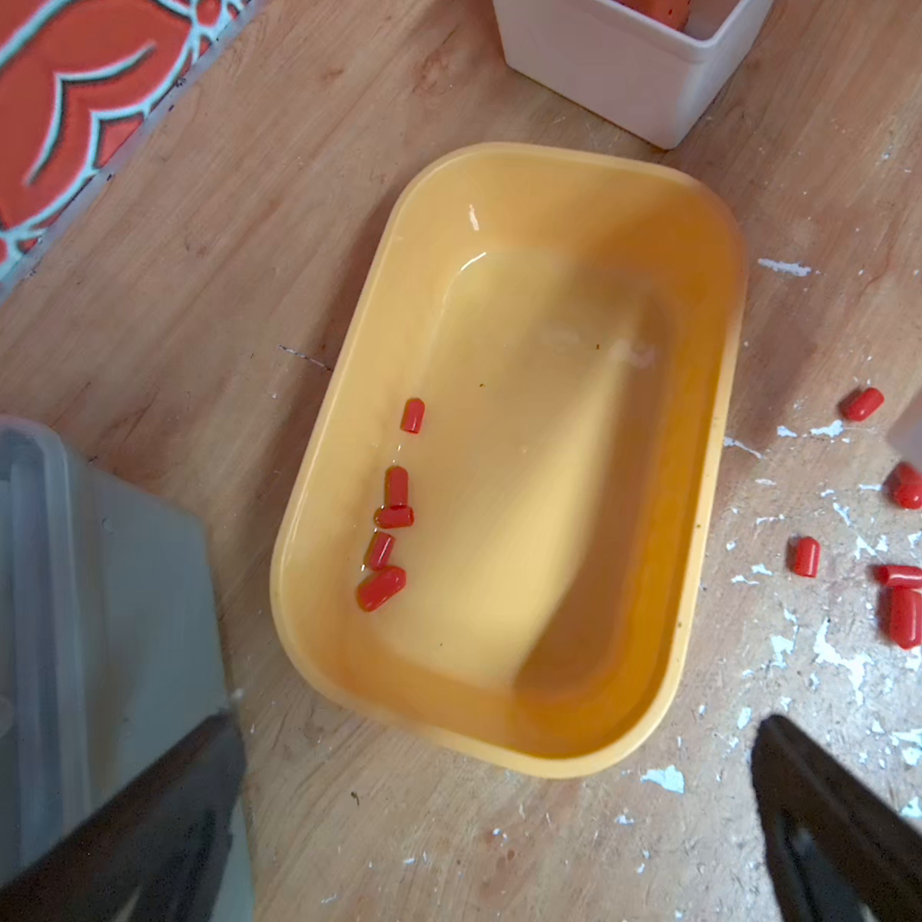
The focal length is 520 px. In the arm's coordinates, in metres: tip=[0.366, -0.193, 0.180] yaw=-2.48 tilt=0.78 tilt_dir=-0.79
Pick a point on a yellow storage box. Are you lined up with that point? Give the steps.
Yellow storage box: at (539, 446)
Where the gripper would land if lowered vertically: (525, 667)
Gap right in the picture ≈ 0.011 m
Gap up in the picture ≈ 0.104 m
Picture right, in the arm's axes = (cos(yaw), sin(yaw)) = (cos(-2.48), sin(-2.48)) = (-0.789, -0.614)
Picture up, in the arm's axes = (-sin(yaw), cos(yaw)) = (0.614, -0.789)
Move = gap right × picture right + gap up × picture up = 0.011 × (-0.789, -0.614) + 0.104 × (0.614, -0.789) = (0.055, -0.089) m
Goal = tip + move = (0.366, -0.193) + (0.055, -0.089) = (0.421, -0.282) m
Length of the move = √(0.055² + (-0.089)²) = 0.105 m
Lined up (within 0.02 m)? 0.105 ≥ 0.02, so no
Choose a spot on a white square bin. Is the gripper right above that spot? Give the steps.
White square bin: at (620, 79)
Where the gripper would land if lowered vertically: (525, 667)
Gap right in the picture ≈ 0.065 m
Gap up in the picture ≈ 0.298 m
Picture right, in the arm's axes = (cos(yaw), sin(yaw)) = (cos(-2.48), sin(-2.48)) = (-0.789, -0.614)
Picture up, in the arm's axes = (-sin(yaw), cos(yaw)) = (0.614, -0.789)
Move = gap right × picture right + gap up × picture up = 0.065 × (-0.789, -0.614) + 0.298 × (0.614, -0.789) = (0.132, -0.275) m
Goal = tip + move = (0.366, -0.193) + (0.132, -0.275) = (0.498, -0.468) m
Length of the move = √(0.132² + (-0.275)²) = 0.305 m
Lined up (within 0.02 m)? 0.305 ≥ 0.02, so no
